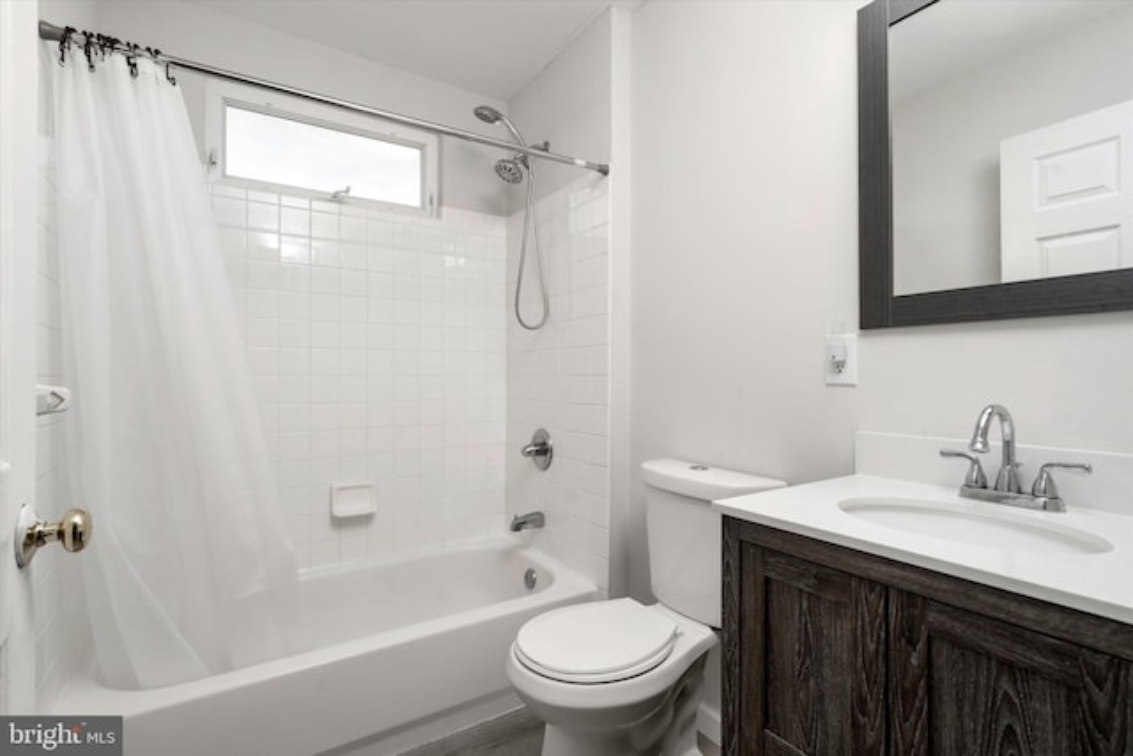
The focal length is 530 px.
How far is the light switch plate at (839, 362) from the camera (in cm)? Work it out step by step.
Endpoints: (841, 333), (841, 386)
Physical span ≈ 13.0 cm
Span in pixels = 386 - 333 = 53 px
Depth = focal length * physical span / span in pixels = 530 * 13.0 / 53 = 130.0 cm
